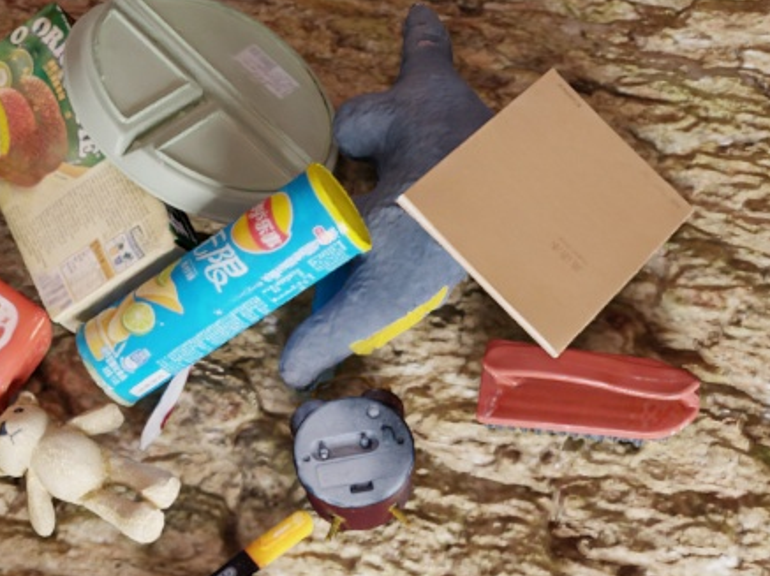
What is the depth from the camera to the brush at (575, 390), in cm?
109.3
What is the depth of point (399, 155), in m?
1.14
